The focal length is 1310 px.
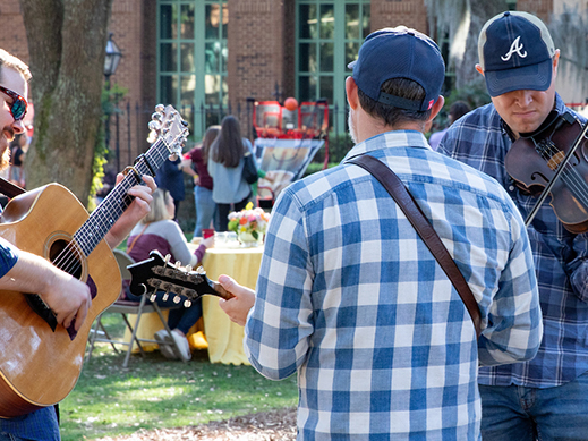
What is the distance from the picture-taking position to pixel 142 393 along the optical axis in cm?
911

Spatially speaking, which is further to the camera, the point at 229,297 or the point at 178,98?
the point at 178,98

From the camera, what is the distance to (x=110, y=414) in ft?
27.7

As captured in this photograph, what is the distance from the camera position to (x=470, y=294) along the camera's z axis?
2758 mm

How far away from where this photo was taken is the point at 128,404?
8.75m

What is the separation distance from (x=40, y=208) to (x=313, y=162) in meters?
18.7

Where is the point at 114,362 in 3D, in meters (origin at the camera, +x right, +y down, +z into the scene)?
(-1.37, 1.09, 10.38)

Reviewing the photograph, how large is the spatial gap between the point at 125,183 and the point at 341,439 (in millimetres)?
1415

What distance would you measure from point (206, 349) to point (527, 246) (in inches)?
309

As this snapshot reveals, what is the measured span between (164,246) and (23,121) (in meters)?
6.36

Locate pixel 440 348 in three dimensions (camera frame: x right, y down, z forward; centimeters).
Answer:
(30, 27, 272)

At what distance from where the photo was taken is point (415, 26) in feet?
85.4

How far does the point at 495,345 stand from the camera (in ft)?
9.74

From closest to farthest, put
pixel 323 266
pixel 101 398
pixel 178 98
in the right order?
pixel 323 266 < pixel 101 398 < pixel 178 98

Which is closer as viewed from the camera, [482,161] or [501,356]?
[501,356]

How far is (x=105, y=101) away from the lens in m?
22.6

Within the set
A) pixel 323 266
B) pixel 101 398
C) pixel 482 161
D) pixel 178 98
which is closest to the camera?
pixel 323 266

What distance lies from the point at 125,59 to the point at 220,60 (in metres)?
1.98

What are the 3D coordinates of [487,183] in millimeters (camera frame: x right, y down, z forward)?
(429, -83, 2880)

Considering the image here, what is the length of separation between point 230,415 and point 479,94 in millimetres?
10412

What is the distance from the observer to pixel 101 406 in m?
8.70

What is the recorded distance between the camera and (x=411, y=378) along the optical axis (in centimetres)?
270

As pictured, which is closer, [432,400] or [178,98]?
[432,400]
